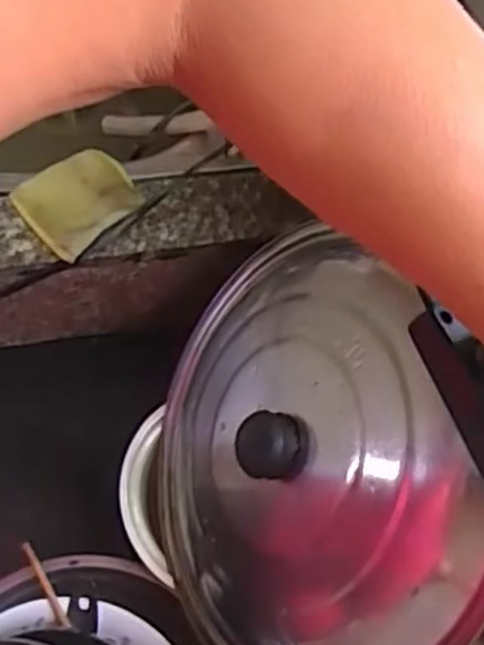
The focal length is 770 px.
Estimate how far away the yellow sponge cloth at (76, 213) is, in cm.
67.7
